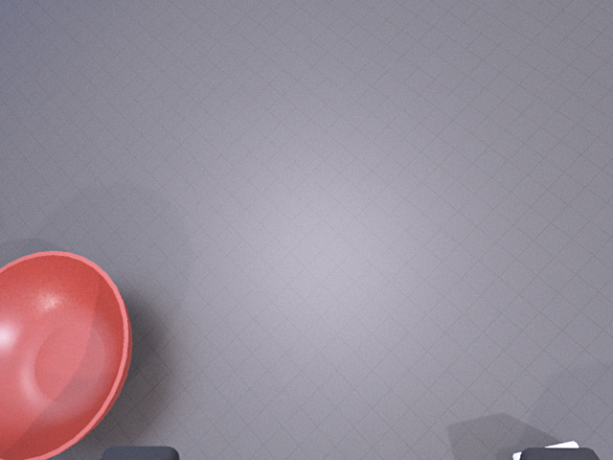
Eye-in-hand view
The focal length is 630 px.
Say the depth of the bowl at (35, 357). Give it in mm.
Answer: Roughly 466 millimetres from the viewpoint.
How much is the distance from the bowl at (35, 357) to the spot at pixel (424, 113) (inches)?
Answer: approx 13.2 inches
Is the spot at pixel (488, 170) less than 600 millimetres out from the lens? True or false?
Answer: true
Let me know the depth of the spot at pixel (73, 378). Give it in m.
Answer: It's 0.453 metres away.
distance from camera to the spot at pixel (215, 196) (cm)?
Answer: 47.9 centimetres.
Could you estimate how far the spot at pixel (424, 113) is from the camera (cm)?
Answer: The depth is 45.9 centimetres.
